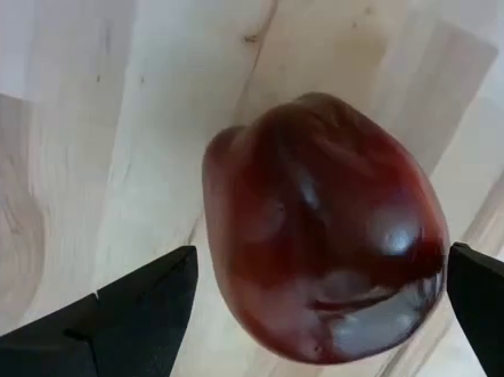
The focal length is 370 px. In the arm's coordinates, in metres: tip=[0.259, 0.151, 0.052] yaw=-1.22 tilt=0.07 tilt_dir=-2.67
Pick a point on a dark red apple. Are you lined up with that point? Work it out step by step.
Dark red apple: pixel (319, 228)
Going straight down, the gripper lands at: (329, 265)
Error right in the image ≈ -0.004 m
Error up in the image ≈ 0.018 m
Image right, in the arm's axes = (cos(yaw), sin(yaw)) = (cos(-1.22), sin(-1.22)) = (0.344, -0.939)
Image up, in the arm's axes = (-sin(yaw), cos(yaw)) = (0.939, 0.344)
Move = error right × image right + error up × image up = -0.004 × (0.344, -0.939) + 0.018 × (0.939, 0.344) = (0.016, 0.010) m
Target = tip + move = (0.259, 0.151) + (0.016, 0.010) = (0.275, 0.161) m
Distance to move = √(0.016² + 0.010²) = 0.019 m
Lined up (within 0.02 m)? 0.019 < 0.02, so yes
